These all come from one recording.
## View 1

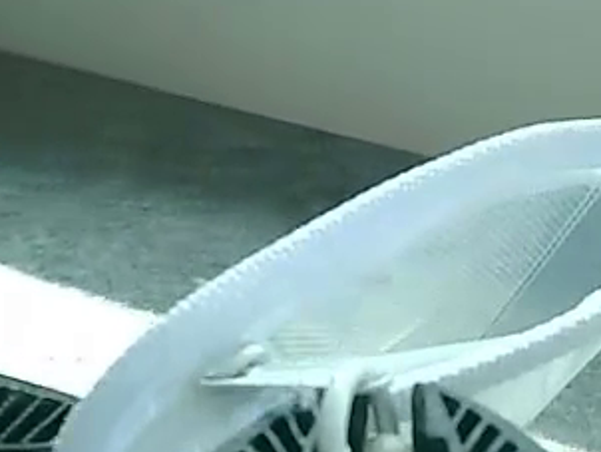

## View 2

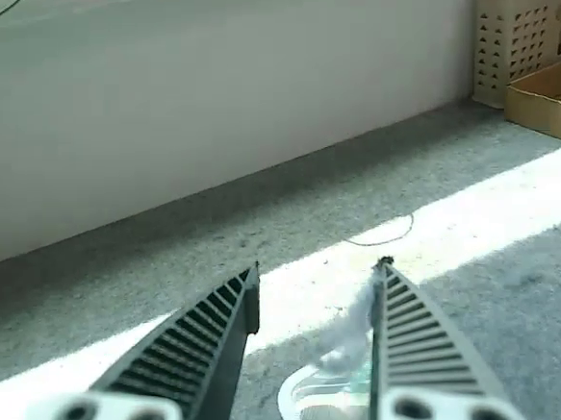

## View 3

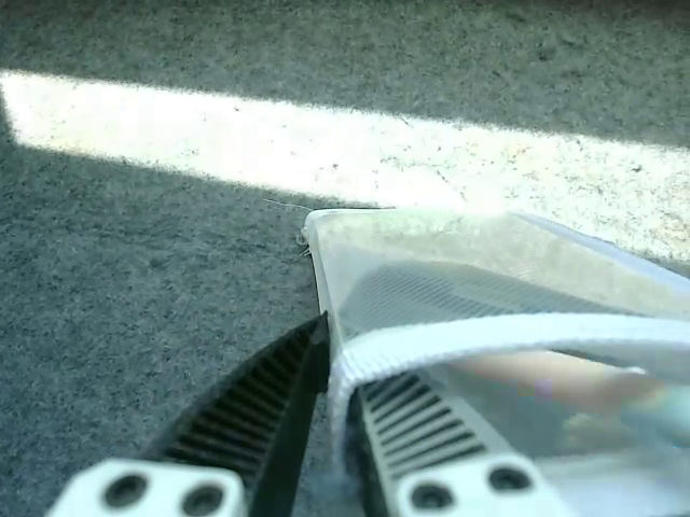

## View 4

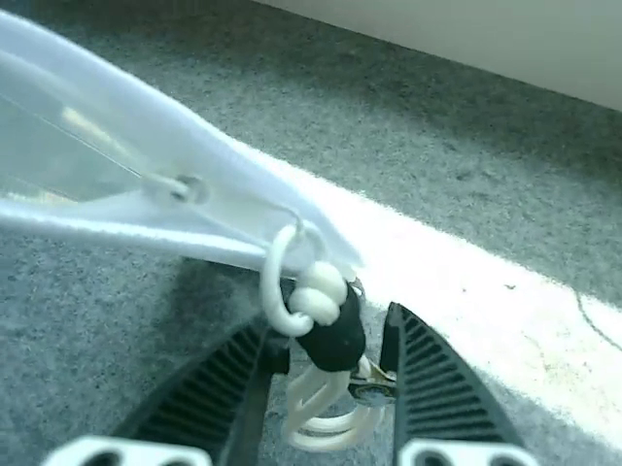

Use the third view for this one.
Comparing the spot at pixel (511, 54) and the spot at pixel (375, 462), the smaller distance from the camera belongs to the spot at pixel (375, 462).
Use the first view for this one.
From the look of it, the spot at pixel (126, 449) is 14.2 centimetres from the camera.
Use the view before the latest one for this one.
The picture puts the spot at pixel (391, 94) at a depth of 31.5 centimetres.
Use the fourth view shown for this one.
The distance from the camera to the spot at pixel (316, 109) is 37.7 centimetres.
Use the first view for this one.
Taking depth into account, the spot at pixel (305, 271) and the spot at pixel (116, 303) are 31.6 centimetres apart.
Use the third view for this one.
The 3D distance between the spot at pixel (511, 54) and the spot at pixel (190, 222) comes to 23.4 centimetres.
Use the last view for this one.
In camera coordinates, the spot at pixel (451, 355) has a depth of 10.3 centimetres.
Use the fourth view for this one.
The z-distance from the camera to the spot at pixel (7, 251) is 29.4 centimetres.
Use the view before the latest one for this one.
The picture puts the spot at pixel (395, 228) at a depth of 27.8 centimetres.
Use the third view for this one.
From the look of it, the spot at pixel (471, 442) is 8.5 centimetres from the camera.
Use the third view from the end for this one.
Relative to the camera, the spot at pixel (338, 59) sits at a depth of 65.7 centimetres.
